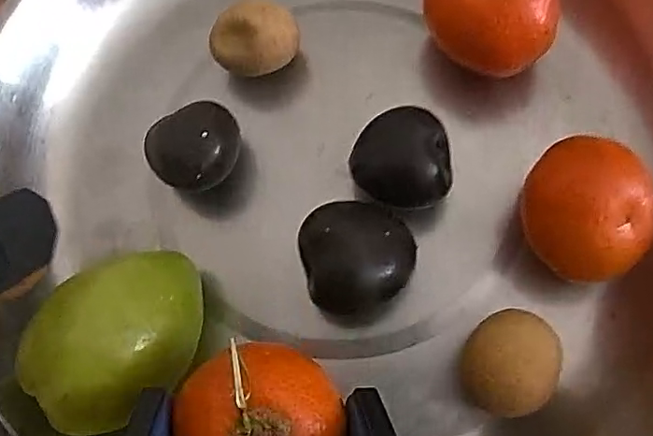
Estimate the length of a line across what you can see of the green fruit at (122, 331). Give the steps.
True size ≈ 5.1 cm
Endpoints: (35, 399), (198, 273)
Size in pixels = √((198 − 35)² + (399 − 273)²) = 206 px
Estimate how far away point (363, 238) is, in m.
0.131
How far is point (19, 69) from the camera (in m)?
0.170
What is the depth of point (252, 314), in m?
0.155
